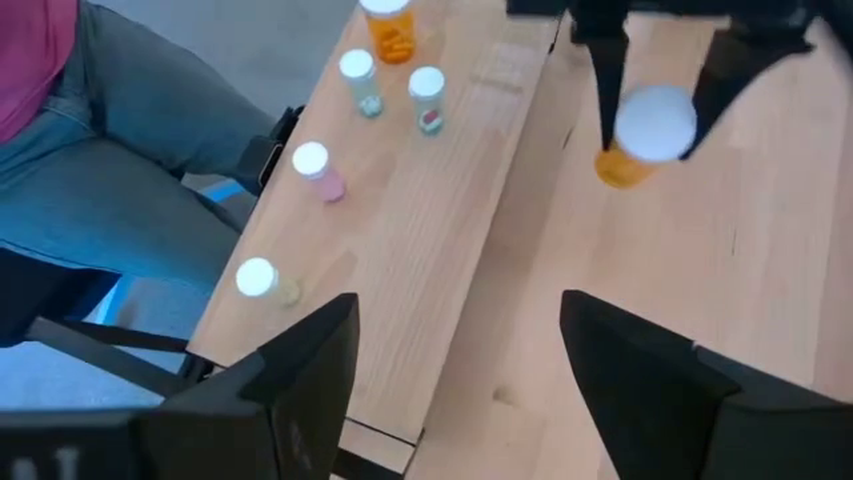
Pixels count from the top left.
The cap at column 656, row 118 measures 4 centimeters across.
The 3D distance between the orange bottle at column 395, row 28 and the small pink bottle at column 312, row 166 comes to 15 centimeters.
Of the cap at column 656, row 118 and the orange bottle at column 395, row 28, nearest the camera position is the cap.
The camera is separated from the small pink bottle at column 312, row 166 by 31 centimeters.
